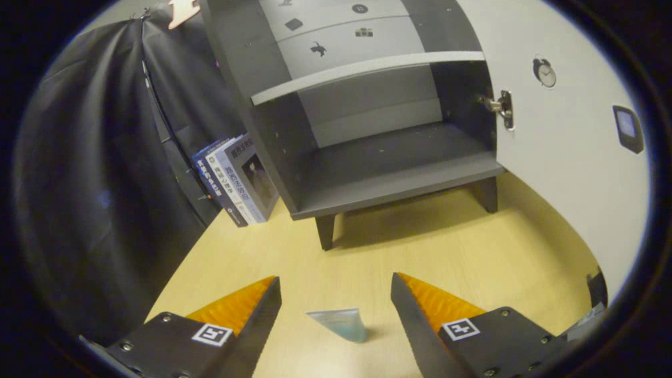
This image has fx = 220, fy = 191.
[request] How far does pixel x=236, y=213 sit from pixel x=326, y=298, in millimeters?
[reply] 393 mm
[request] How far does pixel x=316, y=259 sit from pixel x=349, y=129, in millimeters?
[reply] 364 mm
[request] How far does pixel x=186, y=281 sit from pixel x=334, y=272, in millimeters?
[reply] 439 mm
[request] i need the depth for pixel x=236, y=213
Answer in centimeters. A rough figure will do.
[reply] 58 cm
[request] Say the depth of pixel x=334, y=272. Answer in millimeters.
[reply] 365 mm
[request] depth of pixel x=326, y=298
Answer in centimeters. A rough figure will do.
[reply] 32 cm
